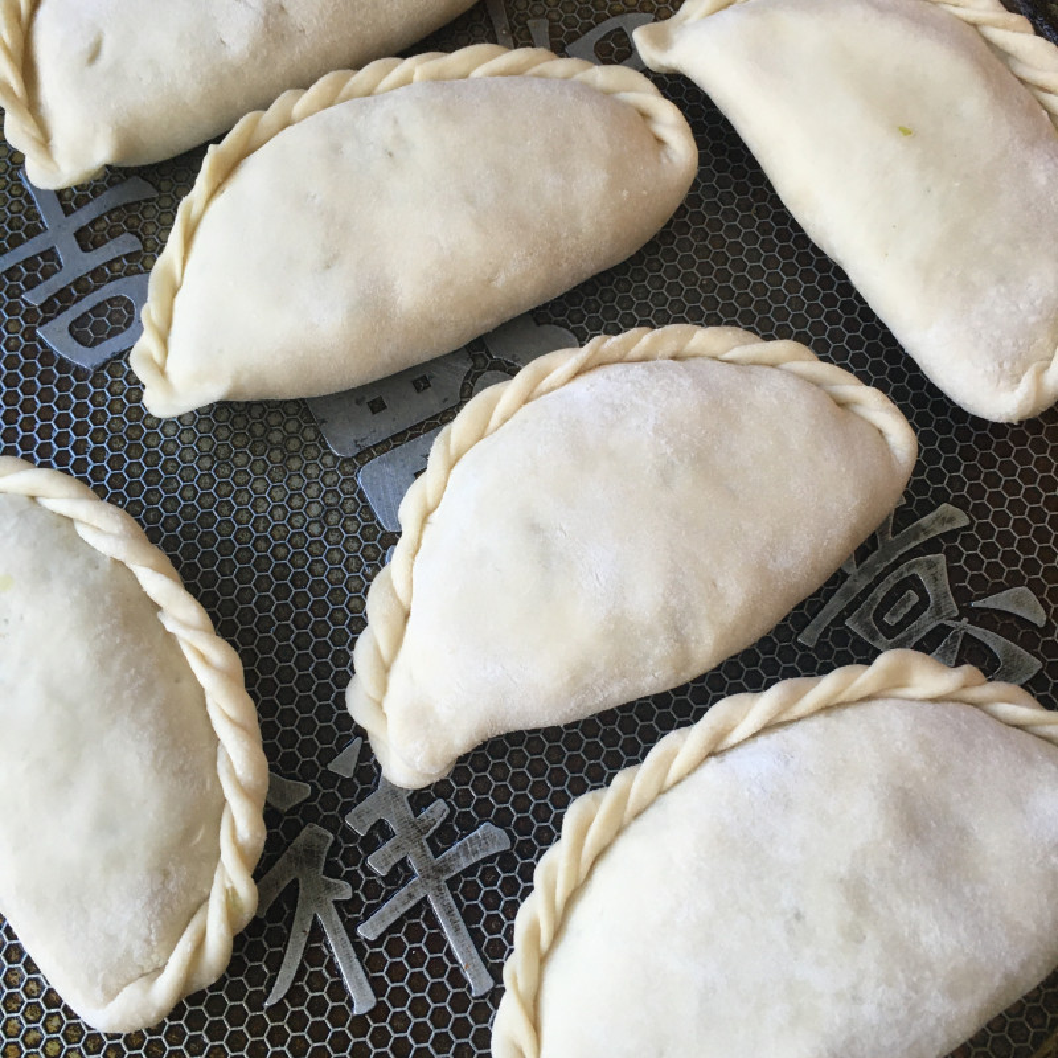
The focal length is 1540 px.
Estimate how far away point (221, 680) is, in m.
0.293
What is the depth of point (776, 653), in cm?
31.8
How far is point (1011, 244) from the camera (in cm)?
31.7
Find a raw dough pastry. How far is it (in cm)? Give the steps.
Pixel: (402, 220)
Edge pixels: (132, 355), (672, 105)
Size in pixels = √((672 − 132)² + (355 − 105)²) = 595 px
True size ≈ 12.0 cm
Distance = focal length × true size ÷ size in pixels = 1540 × 12.0 ÷ 595 = 31.1 cm
